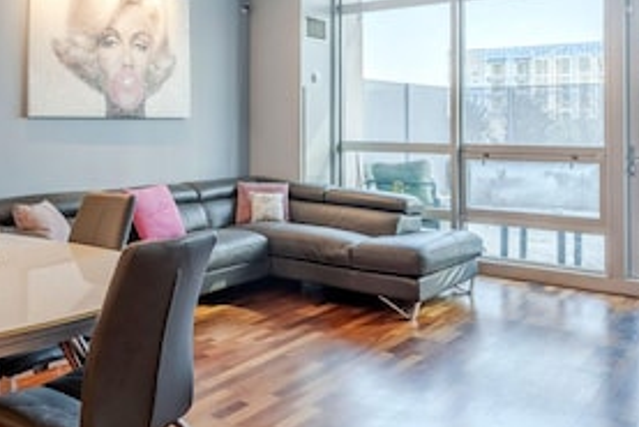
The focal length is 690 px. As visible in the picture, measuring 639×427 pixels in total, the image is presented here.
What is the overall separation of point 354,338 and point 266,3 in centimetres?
347

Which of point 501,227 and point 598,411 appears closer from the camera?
point 598,411

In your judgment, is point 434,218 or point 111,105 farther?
point 434,218

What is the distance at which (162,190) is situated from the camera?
16.8 feet

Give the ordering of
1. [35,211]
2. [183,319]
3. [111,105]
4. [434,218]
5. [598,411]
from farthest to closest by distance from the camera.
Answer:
[434,218] → [111,105] → [35,211] → [598,411] → [183,319]

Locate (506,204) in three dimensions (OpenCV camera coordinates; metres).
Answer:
(1.52, -0.11, 5.98)

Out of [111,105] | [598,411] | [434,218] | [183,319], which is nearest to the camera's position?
[183,319]

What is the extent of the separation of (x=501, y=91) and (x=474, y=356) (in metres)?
2.66

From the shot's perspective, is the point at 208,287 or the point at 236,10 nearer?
the point at 208,287

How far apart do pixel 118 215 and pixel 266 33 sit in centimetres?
385

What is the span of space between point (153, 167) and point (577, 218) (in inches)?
134

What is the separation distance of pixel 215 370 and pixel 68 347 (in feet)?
4.31

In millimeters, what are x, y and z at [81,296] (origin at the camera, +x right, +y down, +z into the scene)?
(-731, 248, 2107)

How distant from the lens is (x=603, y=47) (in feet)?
17.7

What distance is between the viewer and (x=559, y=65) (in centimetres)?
562

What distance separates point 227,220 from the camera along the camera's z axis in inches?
231

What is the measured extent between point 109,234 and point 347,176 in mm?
4036

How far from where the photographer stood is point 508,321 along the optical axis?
15.6ft

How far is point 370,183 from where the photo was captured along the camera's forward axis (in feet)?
22.0

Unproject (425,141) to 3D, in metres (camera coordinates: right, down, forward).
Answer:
(0.93, -0.67, 6.34)

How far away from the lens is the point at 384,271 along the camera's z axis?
4.80m

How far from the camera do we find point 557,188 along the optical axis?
5738 mm

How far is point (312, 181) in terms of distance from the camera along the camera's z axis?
6.49 meters
